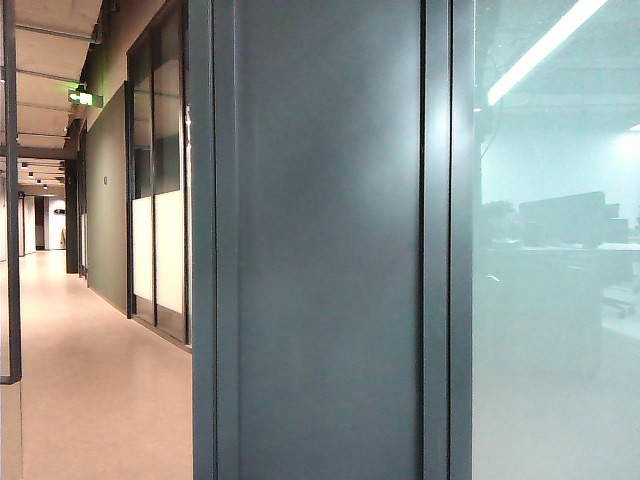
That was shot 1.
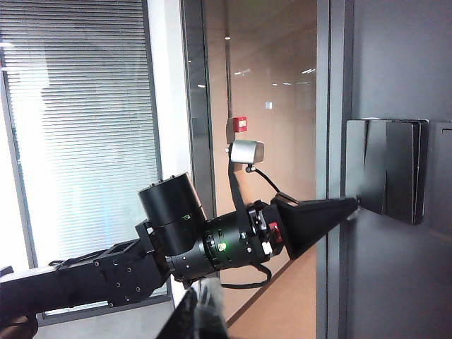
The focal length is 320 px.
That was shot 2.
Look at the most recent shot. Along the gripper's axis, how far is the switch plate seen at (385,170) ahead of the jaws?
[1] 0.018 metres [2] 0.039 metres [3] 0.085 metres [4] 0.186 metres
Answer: 4
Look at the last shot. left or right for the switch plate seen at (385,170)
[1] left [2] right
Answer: 2
